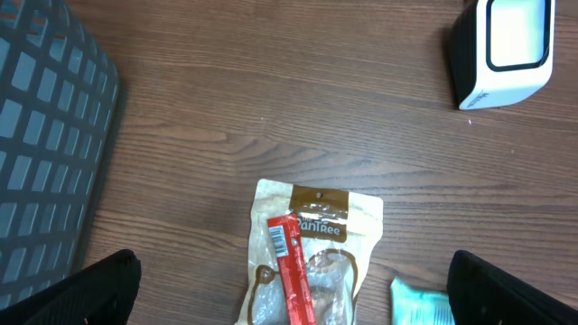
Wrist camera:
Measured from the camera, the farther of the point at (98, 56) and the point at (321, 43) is the point at (321, 43).
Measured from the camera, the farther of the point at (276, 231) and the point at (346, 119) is the point at (346, 119).
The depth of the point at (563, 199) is 37 centimeters.
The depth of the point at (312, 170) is 37 centimeters.
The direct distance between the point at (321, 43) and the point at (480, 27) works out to 19 centimeters.
